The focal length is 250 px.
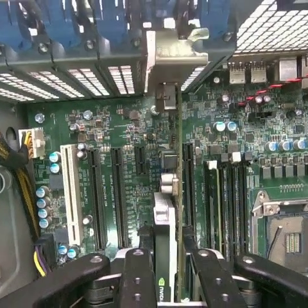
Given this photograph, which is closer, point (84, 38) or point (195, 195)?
point (84, 38)

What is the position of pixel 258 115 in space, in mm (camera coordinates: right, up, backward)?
(90, 33, -217)

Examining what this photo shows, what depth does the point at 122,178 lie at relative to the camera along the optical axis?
0.737 ft

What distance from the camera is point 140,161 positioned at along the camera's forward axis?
21.9 cm

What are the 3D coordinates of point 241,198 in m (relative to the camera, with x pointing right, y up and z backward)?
(0.080, -0.041, -0.230)

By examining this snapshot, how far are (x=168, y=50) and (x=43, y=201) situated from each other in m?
0.171

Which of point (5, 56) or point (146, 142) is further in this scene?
point (146, 142)

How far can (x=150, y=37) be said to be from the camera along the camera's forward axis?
0.113m

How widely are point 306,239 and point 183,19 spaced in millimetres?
228

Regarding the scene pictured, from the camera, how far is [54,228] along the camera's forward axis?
22.6 centimetres

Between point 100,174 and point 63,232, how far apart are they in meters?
0.062

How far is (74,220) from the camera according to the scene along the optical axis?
21.4 centimetres

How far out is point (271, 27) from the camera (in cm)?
14.4

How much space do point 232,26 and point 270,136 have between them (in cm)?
14.2

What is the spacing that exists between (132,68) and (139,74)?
0.55 inches

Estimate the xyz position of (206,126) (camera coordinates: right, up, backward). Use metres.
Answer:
(0.047, 0.024, -0.226)

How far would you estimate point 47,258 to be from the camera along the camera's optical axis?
20.8 cm

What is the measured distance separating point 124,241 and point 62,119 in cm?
12.3

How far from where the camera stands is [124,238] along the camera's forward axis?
228mm

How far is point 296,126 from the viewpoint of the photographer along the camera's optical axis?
229mm
